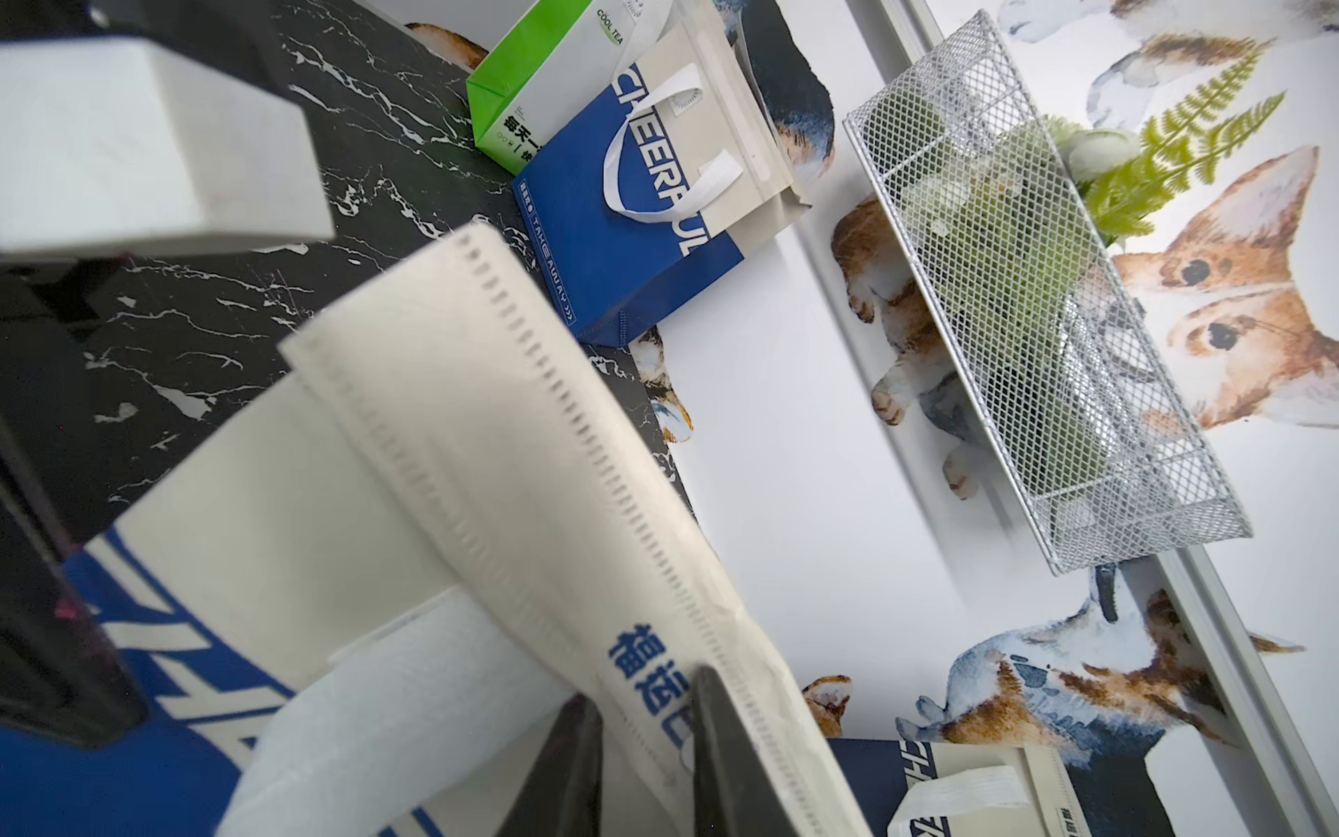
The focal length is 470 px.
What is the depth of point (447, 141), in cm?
48.4
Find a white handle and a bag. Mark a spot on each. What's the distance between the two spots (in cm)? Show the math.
White handle: at (722, 169), depth: about 42.0 cm
Bag: at (657, 190), depth: about 46.0 cm
Difference across the image: about 5.8 cm
Depth difference = 46.0 - 42.0 = 4.0 cm
Straight-line distance = sqrt(difference across the image^2 + depth difference^2) = sqrt(5.8^2 + 4.0^2) = 7.0 cm
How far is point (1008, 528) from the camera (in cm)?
47.7
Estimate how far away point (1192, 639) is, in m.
0.39
